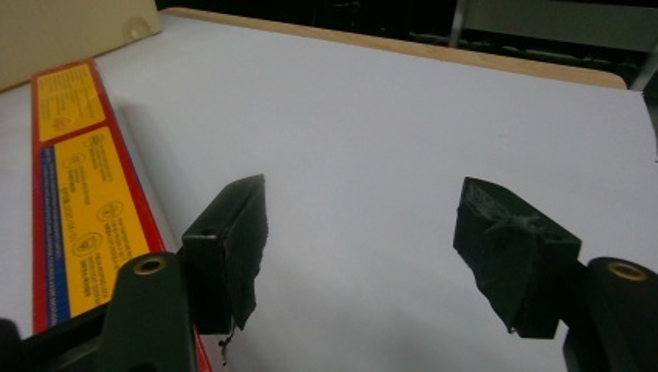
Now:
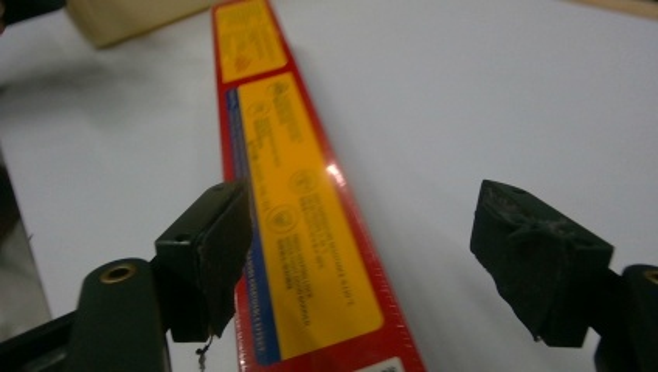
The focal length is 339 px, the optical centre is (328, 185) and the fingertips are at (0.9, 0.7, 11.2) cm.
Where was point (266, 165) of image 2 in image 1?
[76, 204]
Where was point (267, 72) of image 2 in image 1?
[85, 128]
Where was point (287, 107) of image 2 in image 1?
[102, 154]
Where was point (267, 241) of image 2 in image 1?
[71, 263]
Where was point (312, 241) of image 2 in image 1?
[113, 254]
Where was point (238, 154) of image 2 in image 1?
[49, 201]
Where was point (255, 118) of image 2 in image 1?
[69, 168]
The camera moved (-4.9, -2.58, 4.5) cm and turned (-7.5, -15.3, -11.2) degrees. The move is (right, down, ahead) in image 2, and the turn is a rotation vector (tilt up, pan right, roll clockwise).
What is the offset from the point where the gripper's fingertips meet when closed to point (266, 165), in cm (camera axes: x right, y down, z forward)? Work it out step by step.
In image 1: (76, 204)
Lens distortion: small
Corrected for the turn = (76, 204) rotated by (7.5, 15.3, 11.2) degrees = (199, 125)
Parallax in x = 199 - 266 = -67 px
Pixels from centre = 199 - 328 = -129 px
Depth = (focal length · move right - pixels from centre · move ahead) / parallax = (339 · (-4.9) - (-129) · 4.5) / (-67) = (-1661.1 - (-580.5)) / (-67) = -1080.6 / (-67) = 16.1 cm
Right of the camera = (x - centre x) · depth / focal length = (266 - 328) · 16.1 / 339 = -2.9 cm
Down from the camera = (y - centre y) · depth / focal length = (165 - 185) · 16.1 / 339 = -0.9 cm
Offset = (right, down, depth) - fingertips = (-2.9, -0.9, 16.1) - (0.9, 0.7, 11.2) = (-3.8, -1.6, 4.9) cm
Is that point where the fingertips would close? no
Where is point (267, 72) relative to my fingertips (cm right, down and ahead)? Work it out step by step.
In image 1: (85, 128)
Lens distortion: small
Corrected for the turn = (85, 128) rotated by (7.5, 15.3, 11.2) degrees = (213, 58)
Parallax in x = 213 - 267 = -54 px
Pixels from centre = 213 - 328 = -115 px
Depth = (focal length · move right - pixels from centre · move ahead) / parallax = (339 · (-4.9) - (-115) · 4.5) / (-54) = (-1661.1 - (-517.5)) / (-54) = -1143.6 / (-54) = 21.2 cm
Right of the camera = (x - centre x) · depth / focal length = (267 - 328) · 21.2 / 339 = -3.8 cm
Down from the camera = (y - centre y) · depth / focal length = (72 - 185) · 21.2 / 339 = -7.1 cm
Offset = (right, down, depth) - fingertips = (-3.8, -7.1, 21.2) - (0.9, 0.7, 11.2) = (-4.7, -7.8, 10.0) cm
Is that point where the fingertips would close? no
